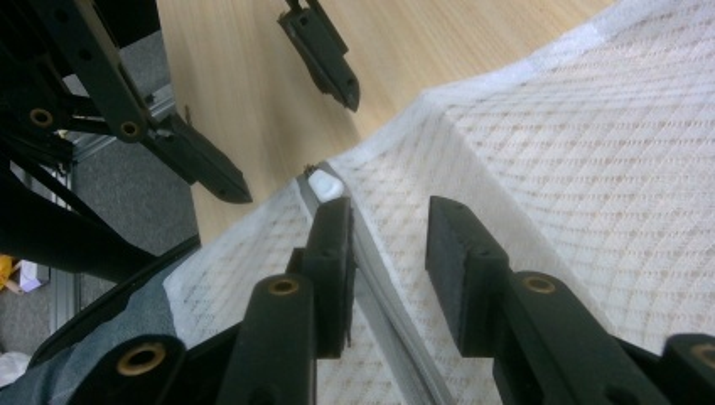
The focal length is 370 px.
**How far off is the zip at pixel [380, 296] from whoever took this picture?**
136 millimetres

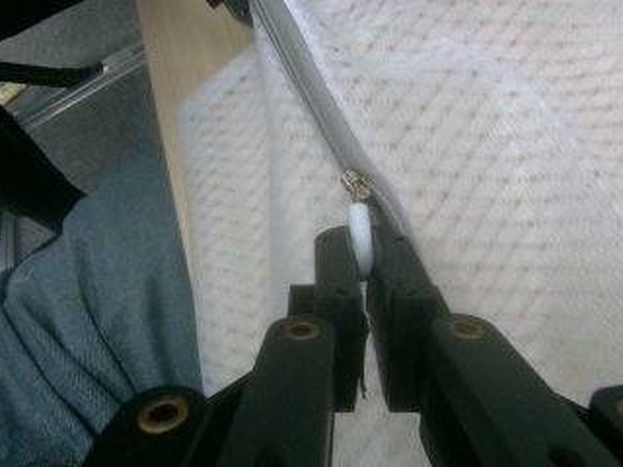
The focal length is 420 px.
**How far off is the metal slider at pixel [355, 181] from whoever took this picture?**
124 millimetres

